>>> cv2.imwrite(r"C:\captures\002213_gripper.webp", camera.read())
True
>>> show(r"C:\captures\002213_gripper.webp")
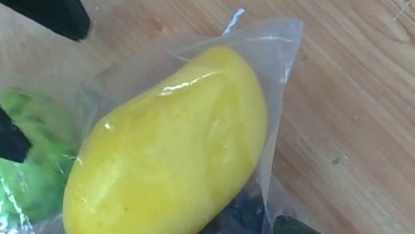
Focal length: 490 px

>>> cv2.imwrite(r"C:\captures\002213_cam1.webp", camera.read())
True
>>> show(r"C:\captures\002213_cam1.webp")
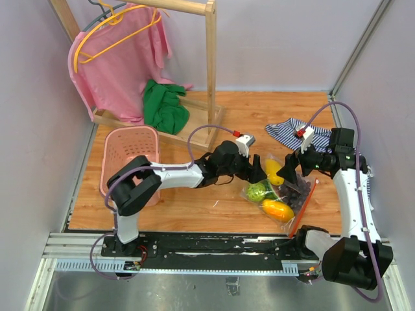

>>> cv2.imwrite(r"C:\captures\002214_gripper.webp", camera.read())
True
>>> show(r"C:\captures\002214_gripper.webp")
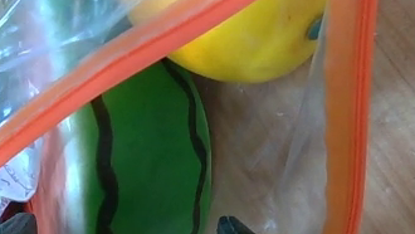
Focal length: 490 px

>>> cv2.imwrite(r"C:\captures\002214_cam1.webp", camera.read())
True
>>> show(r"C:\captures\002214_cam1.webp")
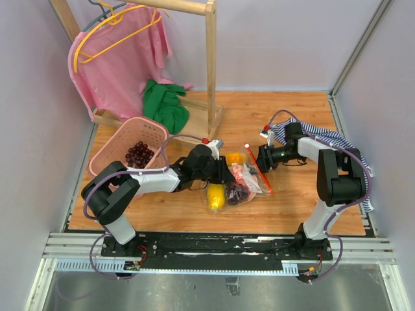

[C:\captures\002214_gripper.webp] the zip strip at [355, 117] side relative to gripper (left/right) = right
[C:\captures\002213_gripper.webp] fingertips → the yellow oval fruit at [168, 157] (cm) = 6.5
